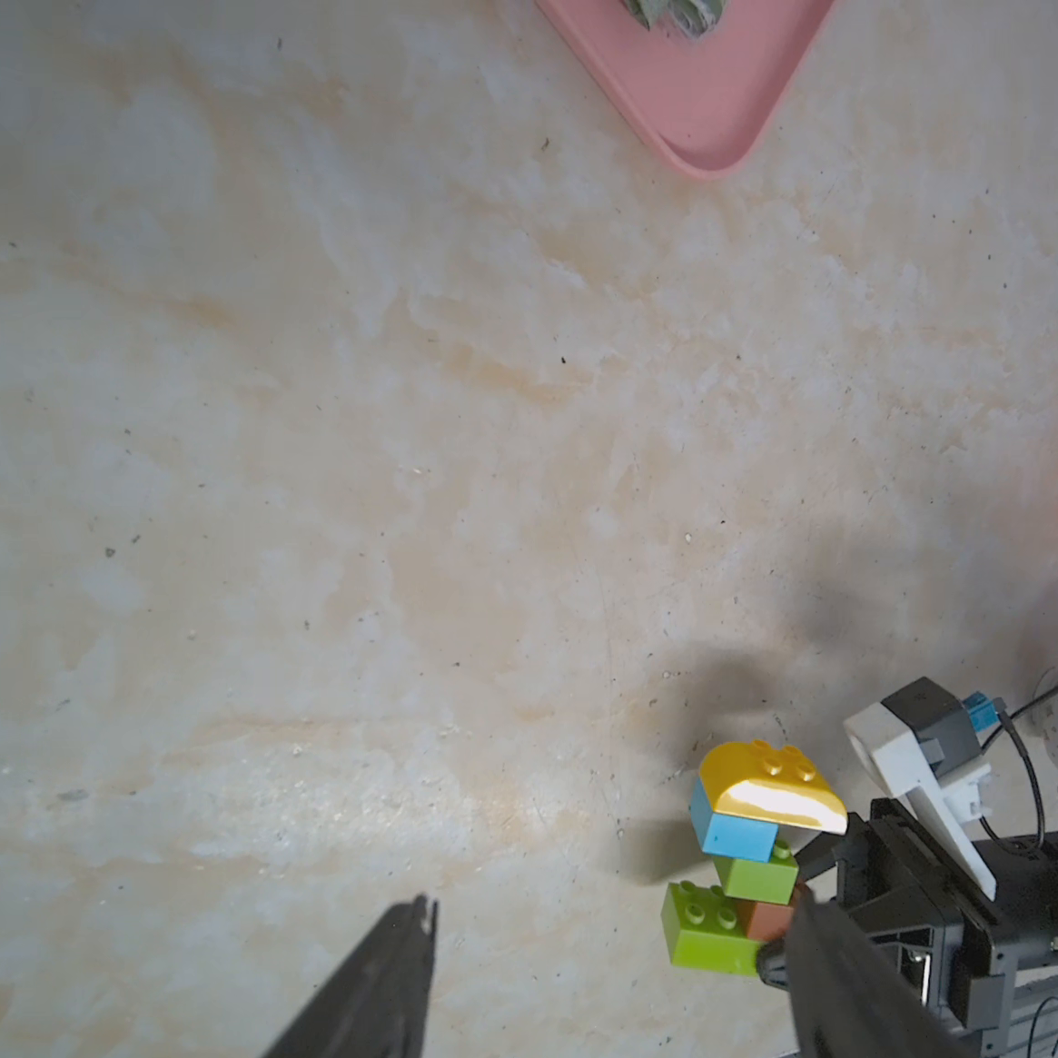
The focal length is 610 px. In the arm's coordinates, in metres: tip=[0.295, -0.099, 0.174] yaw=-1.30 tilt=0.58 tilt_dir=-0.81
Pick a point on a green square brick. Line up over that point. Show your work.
Green square brick: at (747, 879)
Going straight down, the gripper lands at: (381, 633)
Offset right in the image ≈ 0.142 m
Offset up in the image ≈ -0.117 m
Image right, in the arm's axes = (cos(yaw), sin(yaw)) = (cos(-1.30), sin(-1.30)) = (0.267, -0.964)
Image up, in the arm's axes = (-sin(yaw), cos(yaw)) = (0.964, 0.267)
Move = offset right · image right + offset up · image up = 0.142 · (0.267, -0.964) + (-0.117) · (0.964, 0.267) = (-0.075, -0.168) m
Goal = tip + move = (0.295, -0.099) + (-0.075, -0.168) = (0.220, -0.267) m
Distance to move = √((-0.075)² + (-0.168)²) = 0.184 m
Already lined up (within 0.02 m)? 0.184 ≥ 0.02, so no
